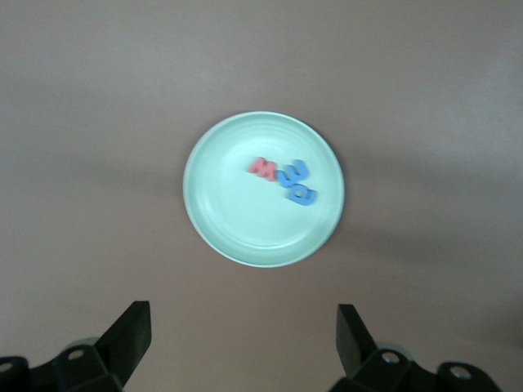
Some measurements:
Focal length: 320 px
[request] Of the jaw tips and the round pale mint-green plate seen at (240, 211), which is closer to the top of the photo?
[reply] The round pale mint-green plate seen at (240, 211).
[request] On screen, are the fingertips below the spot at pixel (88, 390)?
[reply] Nope.
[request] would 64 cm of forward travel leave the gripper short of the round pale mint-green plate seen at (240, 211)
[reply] Nope.
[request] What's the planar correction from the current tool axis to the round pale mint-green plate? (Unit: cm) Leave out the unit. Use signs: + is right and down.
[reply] (-2.2, -2.2)
